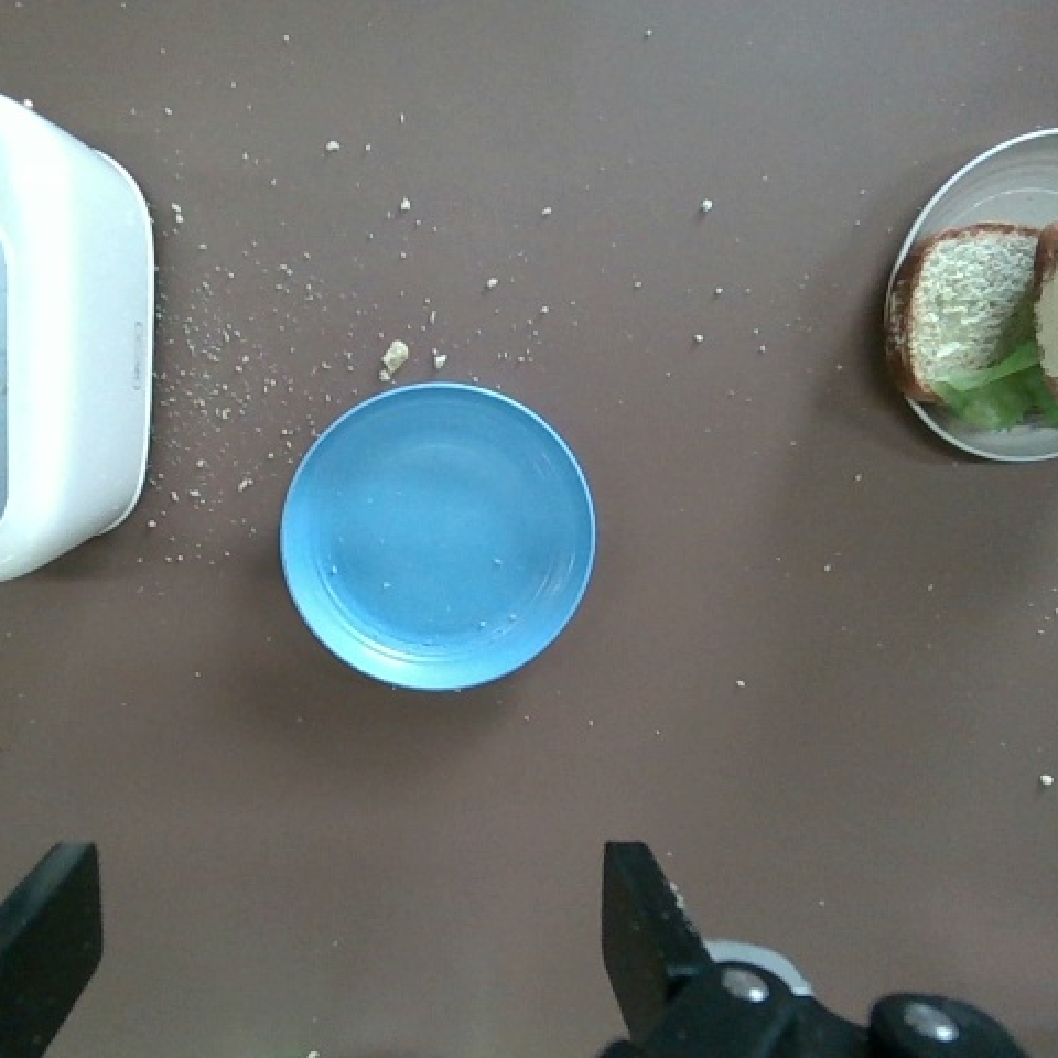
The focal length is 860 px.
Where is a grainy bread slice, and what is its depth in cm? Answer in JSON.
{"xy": [962, 292], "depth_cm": 50.1}
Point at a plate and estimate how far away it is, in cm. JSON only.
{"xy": [437, 538], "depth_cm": 55.6}
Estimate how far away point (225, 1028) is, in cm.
63.6
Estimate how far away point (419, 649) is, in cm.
56.7
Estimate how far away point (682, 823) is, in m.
0.613
